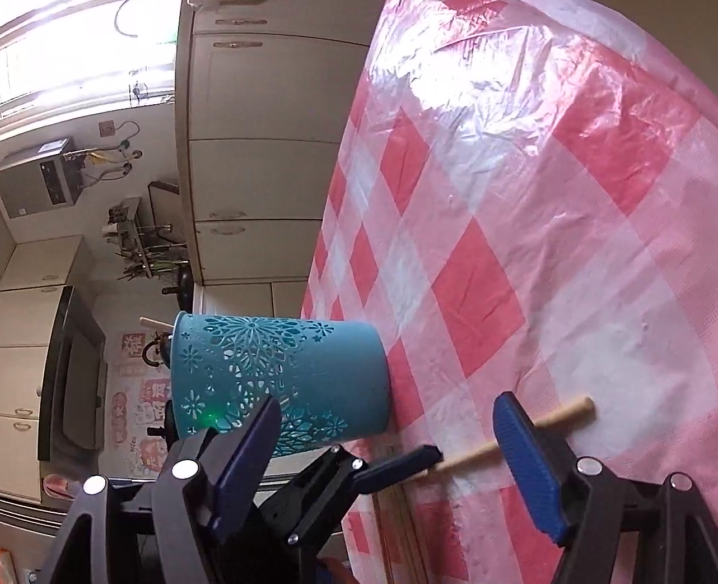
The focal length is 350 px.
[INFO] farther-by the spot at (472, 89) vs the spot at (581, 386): 5 cm
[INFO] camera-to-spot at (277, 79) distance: 88 cm
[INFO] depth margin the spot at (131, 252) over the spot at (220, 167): 66 cm
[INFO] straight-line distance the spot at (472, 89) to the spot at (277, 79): 96 cm
